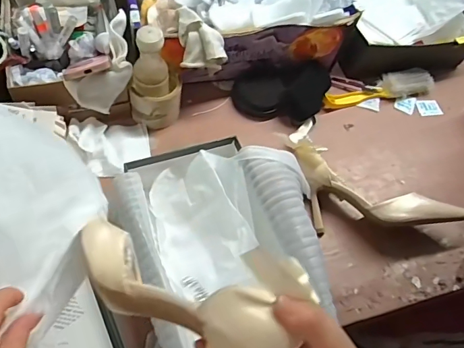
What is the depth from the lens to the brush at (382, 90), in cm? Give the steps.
Edges: (324, 95), (434, 83)
True span across the view ≈ 21.2 cm
Span in the image = √((434 − 324)² + (95 − 83)²) = 111 px
Focal length ≈ 420 px
Depth = focal length × true span / span in the image = 420 × 21.2 / 111 = 80.2 cm
